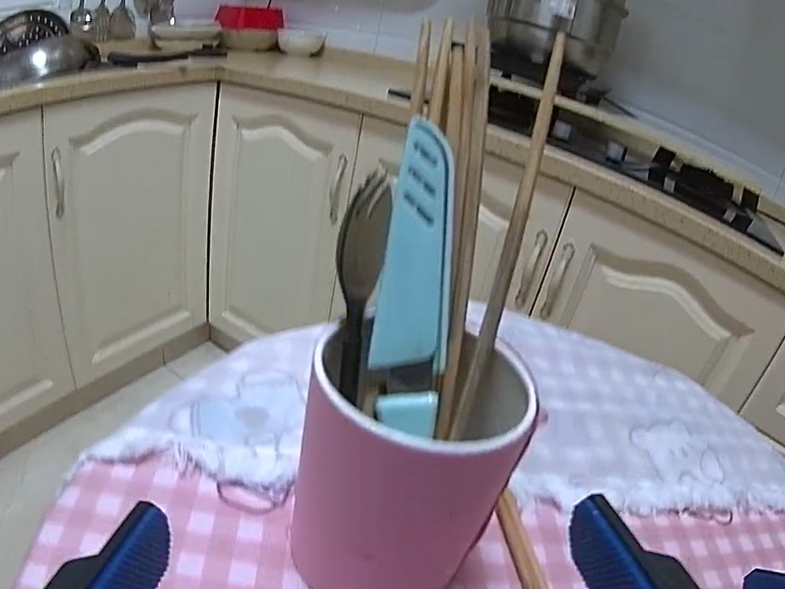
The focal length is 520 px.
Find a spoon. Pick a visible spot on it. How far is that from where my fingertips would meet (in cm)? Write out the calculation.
Where the fingertips would meet: pixel (367, 496), depth ≈ 13.1 cm
Spoon: pixel (360, 250), depth ≈ 18.6 cm
Ahead = object depth − fingertip depth = 18.6 − 13.1 = 5.5 cm
Right of the fingertips ≈ -0.2 cm
Down from the fingertips ≈ -7.5 cm
Straight-line distance = √(ahead² + right² + down²) = √(5.5² + (-0.2)² + (-7.5)²) = 9.3 cm
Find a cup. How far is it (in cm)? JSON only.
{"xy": [388, 510], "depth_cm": 16.3}
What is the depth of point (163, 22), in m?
1.30
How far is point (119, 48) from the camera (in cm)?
115.8
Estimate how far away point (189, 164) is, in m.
1.09
